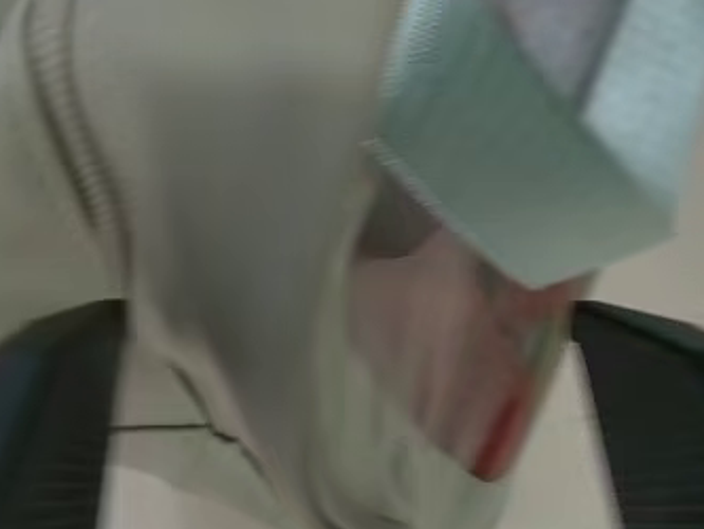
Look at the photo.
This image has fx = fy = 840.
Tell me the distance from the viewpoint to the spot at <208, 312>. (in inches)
~3.8 inches
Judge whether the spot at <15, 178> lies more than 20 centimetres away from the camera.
no
